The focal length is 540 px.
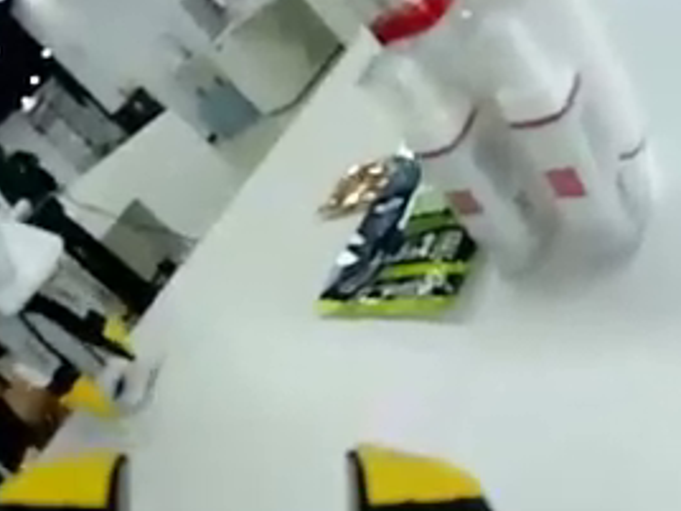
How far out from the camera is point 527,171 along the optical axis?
0.22 meters

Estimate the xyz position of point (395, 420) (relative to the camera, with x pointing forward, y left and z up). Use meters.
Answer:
(0.240, -0.027, -0.077)

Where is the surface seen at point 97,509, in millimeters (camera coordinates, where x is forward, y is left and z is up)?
(80, 41, -47)

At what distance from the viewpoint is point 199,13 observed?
3.64 m

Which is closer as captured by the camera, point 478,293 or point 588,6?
point 588,6

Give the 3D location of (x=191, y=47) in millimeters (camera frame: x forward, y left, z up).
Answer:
(3917, 1155, 1676)

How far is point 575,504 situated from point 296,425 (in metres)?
0.17

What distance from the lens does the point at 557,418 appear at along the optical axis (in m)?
0.18

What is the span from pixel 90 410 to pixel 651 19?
1.755 ft

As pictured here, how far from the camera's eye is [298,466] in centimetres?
25.7

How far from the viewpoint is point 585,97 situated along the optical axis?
178mm

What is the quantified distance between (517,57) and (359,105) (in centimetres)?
41.2

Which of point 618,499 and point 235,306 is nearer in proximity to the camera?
point 618,499

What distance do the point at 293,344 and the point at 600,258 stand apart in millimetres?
199

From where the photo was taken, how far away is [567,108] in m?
0.17

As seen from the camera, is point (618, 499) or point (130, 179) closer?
point (618, 499)

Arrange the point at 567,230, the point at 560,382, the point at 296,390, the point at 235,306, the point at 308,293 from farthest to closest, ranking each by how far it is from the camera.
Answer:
the point at 235,306, the point at 308,293, the point at 296,390, the point at 567,230, the point at 560,382

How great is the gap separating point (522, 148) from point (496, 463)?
12.0 cm

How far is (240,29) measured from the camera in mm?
3365

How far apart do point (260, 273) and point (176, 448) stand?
170mm

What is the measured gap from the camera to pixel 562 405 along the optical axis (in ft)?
0.61

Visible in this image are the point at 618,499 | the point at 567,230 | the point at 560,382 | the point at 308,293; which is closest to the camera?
the point at 618,499

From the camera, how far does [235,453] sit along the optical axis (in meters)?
0.30
